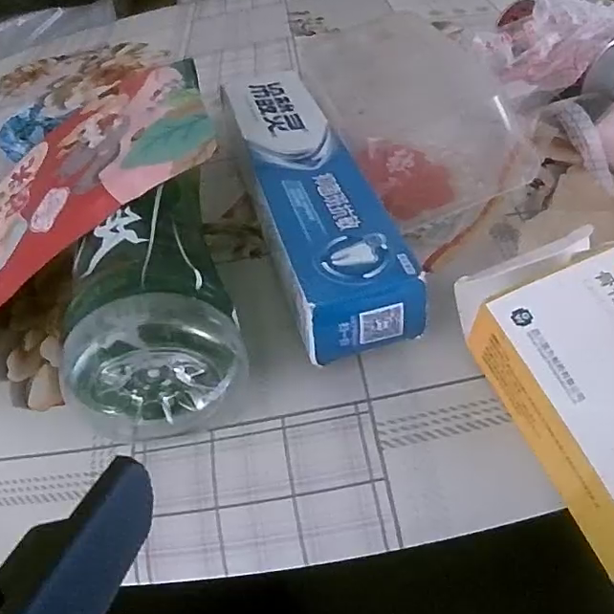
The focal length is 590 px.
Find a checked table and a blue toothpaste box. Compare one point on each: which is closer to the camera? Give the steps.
Checked table: pixel (286, 474), depth ≈ 21.9 cm
Blue toothpaste box: pixel (320, 210), depth ≈ 24.9 cm
Comparison: 21.9 < 24.9
Answer: checked table
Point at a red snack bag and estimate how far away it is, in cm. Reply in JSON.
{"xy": [48, 215], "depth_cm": 23.9}
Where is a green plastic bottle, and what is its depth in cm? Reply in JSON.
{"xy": [149, 319], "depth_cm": 18.6}
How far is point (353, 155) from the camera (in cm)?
30.8
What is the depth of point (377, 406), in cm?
23.8
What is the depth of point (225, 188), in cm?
33.1
